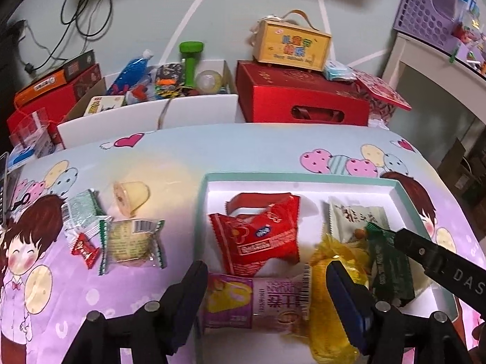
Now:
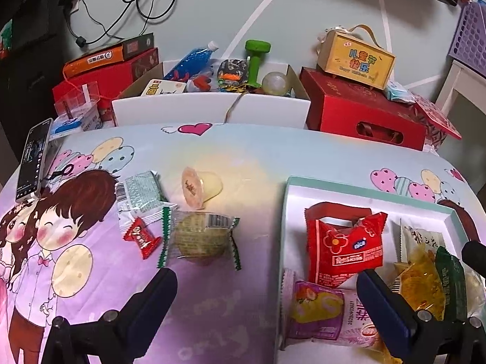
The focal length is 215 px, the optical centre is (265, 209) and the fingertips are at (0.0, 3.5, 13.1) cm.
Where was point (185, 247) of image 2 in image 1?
[117, 254]
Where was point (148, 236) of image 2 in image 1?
[89, 248]
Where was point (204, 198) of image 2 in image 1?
[131, 206]
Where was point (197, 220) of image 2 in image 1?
[125, 227]
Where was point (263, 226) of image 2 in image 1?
[187, 224]
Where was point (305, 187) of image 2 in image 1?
[224, 181]
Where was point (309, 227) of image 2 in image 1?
[212, 221]
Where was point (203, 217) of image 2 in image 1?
[130, 225]
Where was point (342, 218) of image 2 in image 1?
[257, 207]
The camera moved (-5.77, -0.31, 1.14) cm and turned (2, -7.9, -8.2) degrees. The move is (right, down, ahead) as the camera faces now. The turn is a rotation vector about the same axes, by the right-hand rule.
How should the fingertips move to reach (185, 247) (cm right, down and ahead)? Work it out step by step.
In image 1: (117, 254)
Lens distortion: too large to triangulate
Estimated depth ≈ 18.2 cm
Right of the camera ≈ -7.2 cm
Down from the camera ≈ 3.5 cm
From the fingertips = (right, down, depth) - fingertips = (-7.2, 3.5, 18.2) - (0.0, 3.5, 13.1) = (-7.2, 0.0, 5.1) cm
Would closing now pinch that exact spot? no
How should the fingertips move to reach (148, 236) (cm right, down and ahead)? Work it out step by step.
In image 1: (89, 248)
Lens distortion: too large to triangulate
Estimated depth ≈ 18.8 cm
Right of the camera ≈ -11.6 cm
Down from the camera ≈ 2.7 cm
From the fingertips = (right, down, depth) - fingertips = (-11.6, 2.7, 18.8) - (0.0, 3.5, 13.1) = (-11.6, -0.8, 5.7) cm
Would closing now pinch that exact spot? no
